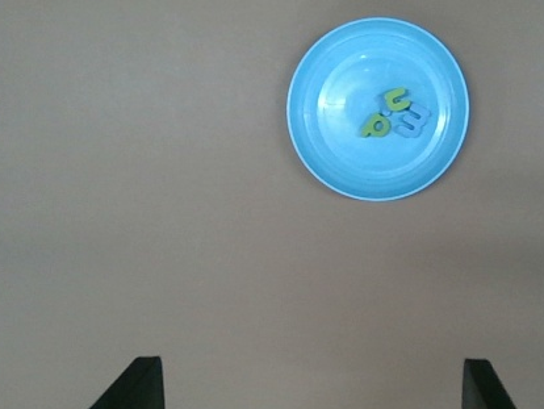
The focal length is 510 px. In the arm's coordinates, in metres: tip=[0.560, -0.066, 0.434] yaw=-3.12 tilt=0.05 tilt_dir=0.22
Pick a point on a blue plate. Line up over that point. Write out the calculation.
Blue plate: pixel (376, 96)
Going straight down, the gripper lands at: (356, 211)
Gap right in the picture ≈ 0.026 m
Gap up in the picture ≈ 0.131 m
Picture right, in the arm's axes = (cos(yaw), sin(yaw)) = (cos(-3.12), sin(-3.12)) = (-1.000, -0.022)
Picture up, in the arm's axes = (-sin(yaw), cos(yaw)) = (0.022, -1.000)
Move = gap right × picture right + gap up × picture up = 0.026 × (-1.000, -0.022) + 0.131 × (0.022, -1.000) = (-0.023, -0.132) m
Goal = tip + move = (0.560, -0.066) + (-0.023, -0.132) = (0.537, -0.198) m
Length of the move = √((-0.023)² + (-0.132)²) = 0.134 m
Lined up already (within 0.02 m)? 0.134 ≥ 0.02, so no
